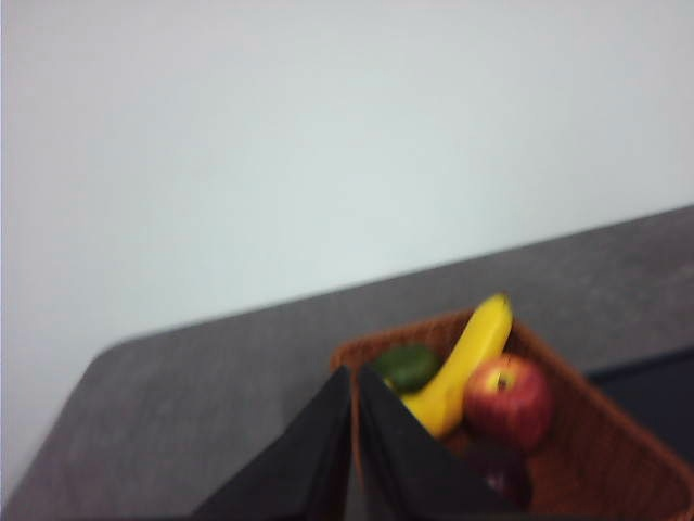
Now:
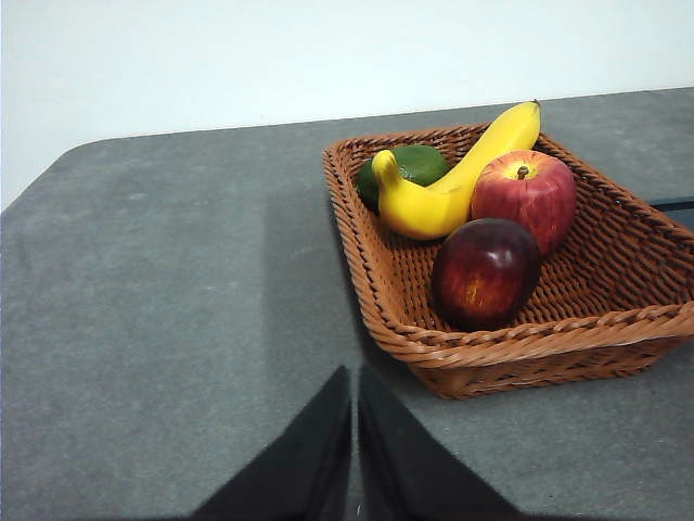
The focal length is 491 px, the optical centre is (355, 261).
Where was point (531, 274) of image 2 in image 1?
[525, 491]
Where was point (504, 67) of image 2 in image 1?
[475, 227]
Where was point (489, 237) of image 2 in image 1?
[483, 465]
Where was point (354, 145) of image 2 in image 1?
[355, 349]
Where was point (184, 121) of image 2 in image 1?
[199, 312]
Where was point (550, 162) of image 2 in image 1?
[524, 370]
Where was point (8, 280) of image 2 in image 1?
out of view
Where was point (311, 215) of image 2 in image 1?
hidden
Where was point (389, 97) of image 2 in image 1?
[379, 265]
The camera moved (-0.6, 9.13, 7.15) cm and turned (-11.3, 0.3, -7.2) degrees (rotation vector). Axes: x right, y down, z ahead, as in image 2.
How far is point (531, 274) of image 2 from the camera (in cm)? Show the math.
Same point in image 1: (525, 491)
Lens distortion: small
Corrected for the turn = (525, 491) rotated by (11.3, -0.3, 7.2) degrees = (488, 399)
Disparity in y = 399 - 274 = 125 px
Pixels from centre = 399 - 261 = 138 px
Depth = (focal length × move down - pixels from centre × move ahead) / disparity = (491 × 9.13 - 138 × 7.15) / 125 = (4482.83 - 986.7) / 125 = 3496.13 / 125 = 28.0 cm
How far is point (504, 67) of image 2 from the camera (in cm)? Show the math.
Same point in image 1: (475, 227)
Lens distortion: small
Corrected for the turn = (475, 227) rotated by (11.3, -0.3, 7.2) degrees = (486, 143)
Disparity in y = 143 - 67 = 76 px
Pixels from centre = 143 - 261 = -118 px
Depth = (focal length × move down - pixels from centre × move ahead) / disparity = (491 × 9.13 - (-118) × 7.15) / 76 = (4482.83 - (-843.7)) / 76 = 5326.53 / 76 = 70.1 cm
